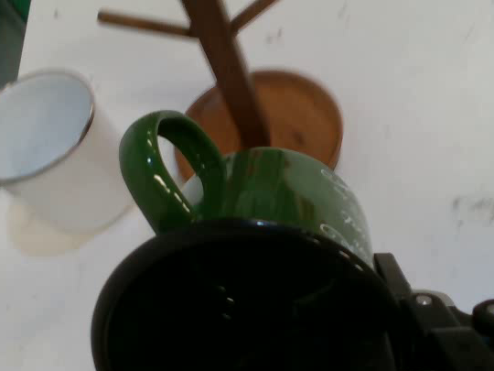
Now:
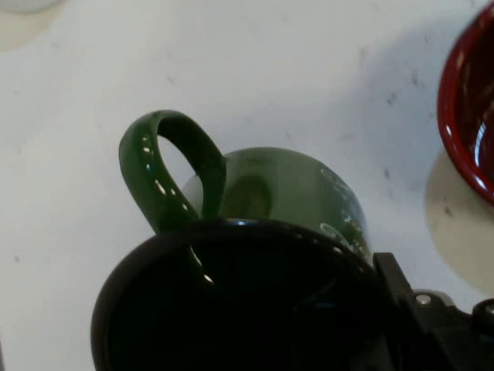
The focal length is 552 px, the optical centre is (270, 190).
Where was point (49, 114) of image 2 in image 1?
[51, 326]
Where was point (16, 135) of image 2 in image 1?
[14, 336]
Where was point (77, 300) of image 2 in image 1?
out of view
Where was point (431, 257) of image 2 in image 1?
out of view
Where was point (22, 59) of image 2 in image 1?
[42, 269]
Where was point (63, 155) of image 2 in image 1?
[51, 368]
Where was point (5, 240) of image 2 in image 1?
out of view
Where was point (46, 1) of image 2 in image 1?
[80, 230]
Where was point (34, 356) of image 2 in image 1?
out of view
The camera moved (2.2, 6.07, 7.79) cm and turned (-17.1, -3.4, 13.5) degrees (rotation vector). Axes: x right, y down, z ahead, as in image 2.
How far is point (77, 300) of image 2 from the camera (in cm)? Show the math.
In image 1: out of view, so can't triangulate
Estimated depth: about 35.7 cm
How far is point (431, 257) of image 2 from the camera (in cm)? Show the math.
In image 1: out of view, so can't triangulate
Estimated depth: about 28.3 cm
